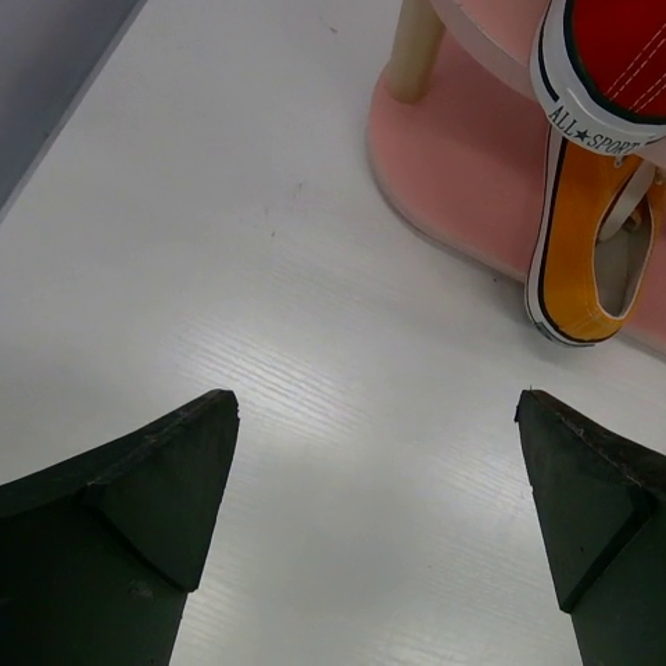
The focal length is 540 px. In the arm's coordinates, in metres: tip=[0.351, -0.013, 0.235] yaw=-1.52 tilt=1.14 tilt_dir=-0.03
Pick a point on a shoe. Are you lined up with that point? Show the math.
Shoe: pixel (605, 201)
Spot straight below the gripper: (332, 444)
Offset right in the image ≈ 0.156 m
Offset up in the image ≈ 0.138 m
Image right, in the arm's axes = (cos(yaw), sin(yaw)) = (cos(-1.52), sin(-1.52)) = (0.051, -0.999)
Image up, in the arm's axes = (-sin(yaw), cos(yaw)) = (0.999, 0.051)
Move = offset right × image right + offset up × image up = 0.156 × (0.051, -0.999) + 0.138 × (0.999, 0.051) = (0.146, -0.149) m
New position = tip + move = (0.351, -0.013) + (0.146, -0.149) = (0.497, -0.162) m
Length of the move = √(0.146² + (-0.149)²) = 0.209 m
Lined up (within 0.02 m)? 0.209 ≥ 0.02, so no
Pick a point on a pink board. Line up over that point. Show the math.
Pink board: pixel (457, 158)
Spot straight below the gripper: (332, 444)
Offset right in the image ≈ 0.082 m
Offset up in the image ≈ 0.197 m
Image right, in the arm's axes = (cos(yaw), sin(yaw)) = (cos(-1.52), sin(-1.52)) = (0.051, -0.999)
Image up, in the arm's axes = (-sin(yaw), cos(yaw)) = (0.999, 0.051)
Move = offset right × image right + offset up × image up = 0.082 × (0.051, -0.999) + 0.197 × (0.999, 0.051) = (0.201, -0.072) m
New position = tip + move = (0.351, -0.013) + (0.201, -0.072) = (0.552, -0.085) m
Length of the move = √(0.201² + (-0.072)²) = 0.214 m
Already lined up (within 0.02 m)? 0.214 ≥ 0.02, so no
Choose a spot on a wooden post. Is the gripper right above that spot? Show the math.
Wooden post: pixel (419, 27)
Spot straight below the gripper: (332, 444)
Offset right in the image ≈ 0.040 m
Offset up in the image ≈ 0.234 m
Image right, in the arm's axes = (cos(yaw), sin(yaw)) = (cos(-1.52), sin(-1.52)) = (0.051, -0.999)
Image up, in the arm's axes = (-sin(yaw), cos(yaw)) = (0.999, 0.051)
Move = offset right × image right + offset up × image up = 0.040 × (0.051, -0.999) + 0.234 × (0.999, 0.051) = (0.236, -0.028) m
New position = tip + move = (0.351, -0.013) + (0.236, -0.028) = (0.587, -0.041) m
Length of the move = √(0.236² + (-0.028)²) = 0.238 m
Lined up (within 0.02 m)? 0.238 ≥ 0.02, so no
